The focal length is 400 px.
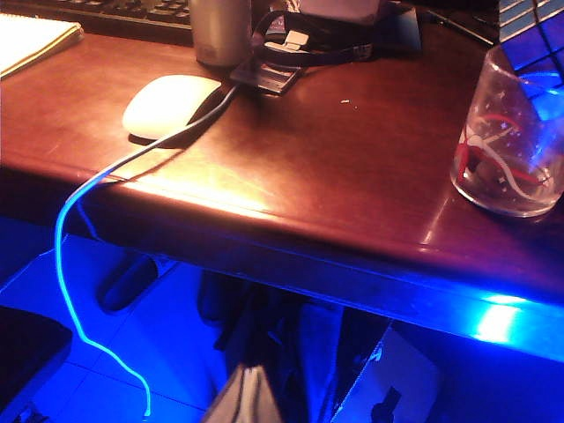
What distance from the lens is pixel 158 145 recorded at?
12.16 inches

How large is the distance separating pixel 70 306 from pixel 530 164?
37.1 cm

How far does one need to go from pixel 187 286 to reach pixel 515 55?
1.057 meters

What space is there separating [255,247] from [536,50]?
0.653 ft

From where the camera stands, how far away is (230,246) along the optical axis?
0.284 metres

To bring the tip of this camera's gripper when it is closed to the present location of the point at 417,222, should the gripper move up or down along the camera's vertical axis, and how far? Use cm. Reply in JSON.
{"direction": "up", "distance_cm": 3.1}

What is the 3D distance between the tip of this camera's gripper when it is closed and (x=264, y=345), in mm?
690

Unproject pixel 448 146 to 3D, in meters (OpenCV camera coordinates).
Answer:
(0.134, -0.055, 0.337)

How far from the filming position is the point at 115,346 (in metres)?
1.000

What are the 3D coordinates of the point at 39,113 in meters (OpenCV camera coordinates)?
(-0.222, -0.088, 0.357)

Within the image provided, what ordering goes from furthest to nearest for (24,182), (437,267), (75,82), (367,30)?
1. (367,30)
2. (75,82)
3. (24,182)
4. (437,267)

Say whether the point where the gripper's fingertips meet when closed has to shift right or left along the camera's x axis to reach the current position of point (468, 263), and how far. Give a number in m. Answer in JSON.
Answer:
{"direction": "right", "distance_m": 0.118}

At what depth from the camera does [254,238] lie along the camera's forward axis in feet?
0.889

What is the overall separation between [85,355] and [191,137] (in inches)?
33.53

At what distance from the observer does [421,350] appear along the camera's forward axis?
81.6cm

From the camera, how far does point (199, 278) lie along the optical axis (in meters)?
1.168

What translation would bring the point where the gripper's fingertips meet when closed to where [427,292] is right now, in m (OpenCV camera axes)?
(0.096, 0.012, 0.157)

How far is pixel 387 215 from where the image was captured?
0.895 ft

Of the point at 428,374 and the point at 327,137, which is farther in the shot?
the point at 428,374

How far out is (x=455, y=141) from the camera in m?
0.343

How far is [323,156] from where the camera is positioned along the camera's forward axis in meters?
0.322

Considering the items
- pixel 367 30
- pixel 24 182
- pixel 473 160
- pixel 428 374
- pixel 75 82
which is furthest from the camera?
pixel 428 374

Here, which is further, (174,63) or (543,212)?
(174,63)

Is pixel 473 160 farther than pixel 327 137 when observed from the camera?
No

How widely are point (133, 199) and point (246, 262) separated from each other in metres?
0.092

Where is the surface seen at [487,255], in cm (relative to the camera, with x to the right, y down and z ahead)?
(12.2, 2.6, 24.8)

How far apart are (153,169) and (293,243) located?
0.406ft
